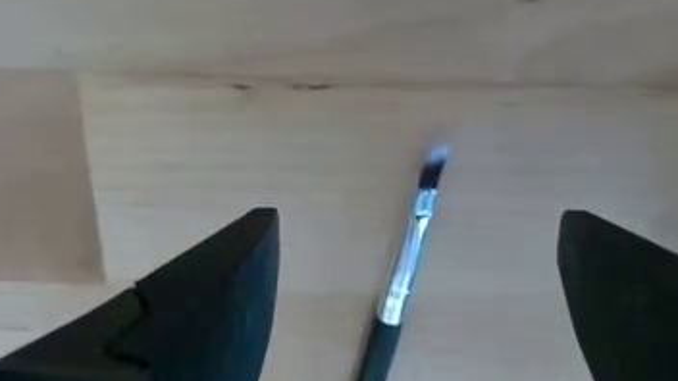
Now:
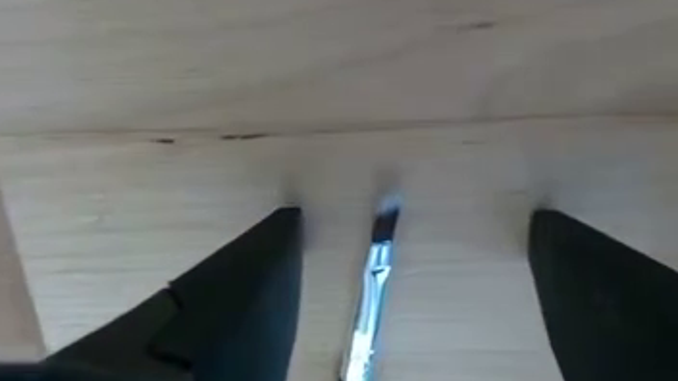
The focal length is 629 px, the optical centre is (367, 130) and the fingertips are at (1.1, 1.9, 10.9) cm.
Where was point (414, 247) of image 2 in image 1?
[455, 195]
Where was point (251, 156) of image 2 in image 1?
[315, 105]
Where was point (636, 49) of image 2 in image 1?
[660, 30]
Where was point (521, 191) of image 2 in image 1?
[552, 150]
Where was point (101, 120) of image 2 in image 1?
[176, 64]
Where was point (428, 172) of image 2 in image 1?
[472, 127]
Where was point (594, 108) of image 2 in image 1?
[619, 80]
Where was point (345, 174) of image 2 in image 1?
[397, 125]
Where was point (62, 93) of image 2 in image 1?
[141, 38]
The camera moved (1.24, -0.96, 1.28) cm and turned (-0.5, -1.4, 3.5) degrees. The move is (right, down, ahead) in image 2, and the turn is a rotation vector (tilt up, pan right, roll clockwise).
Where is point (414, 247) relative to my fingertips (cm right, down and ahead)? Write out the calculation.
In image 1: (455, 195)
Lens distortion: small
With the camera's turn undone = (455, 195) rotated by (0.5, 1.4, -3.5) degrees = (474, 184)
Parallax in y = 184 - 247 = -63 px
Pixels from centre = 184 - 130 = 54 px
Depth = (focal length * move down - pixels from centre * move ahead) / parallax = (629 * (-0.96) - 54 * 1.28) / (-63) = (-603.84 - 69.12) / (-63) = -672.96 / (-63) = 10.7 cm
Right of the camera = (x - centre x) * depth / focal length = (414 - 367) * 10.7 / 629 = 0.8 cm
Down from the camera = (y - centre y) * depth / focal length = (247 - 130) * 10.7 / 629 = 2.0 cm
Offset = (right, down, depth) - fingertips = (0.8, 2.0, 10.7) - (1.1, 1.9, 10.9) = (-0.3, 0.1, -0.2) cm
Between the fingers? yes
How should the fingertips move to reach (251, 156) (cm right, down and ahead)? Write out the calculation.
In image 1: (315, 105)
Lens distortion: small
With the camera's turn undone = (315, 105) rotated by (0.5, 1.4, -3.5) degrees = (329, 102)
Parallax in x = 329 - 251 = 78 px
Pixels from centre = 329 - 367 = -38 px
Depth = (focal length * move right - pixels from centre * move ahead) / parallax = (629 * 1.24 - (-38) * 1.28) / 78 = (779.96 - (-48.64)) / 78 = 828.6 / 78 = 10.6 cm
Right of the camera = (x - centre x) * depth / focal length = (251 - 367) * 10.6 / 629 = -2.0 cm
Down from the camera = (y - centre y) * depth / focal length = (156 - 130) * 10.6 / 629 = 0.4 cm
Offset = (right, down, depth) - fingertips = (-2.0, 0.4, 10.6) - (1.1, 1.9, 10.9) = (-3.1, -1.5, -0.3) cm
Between the fingers? maybe
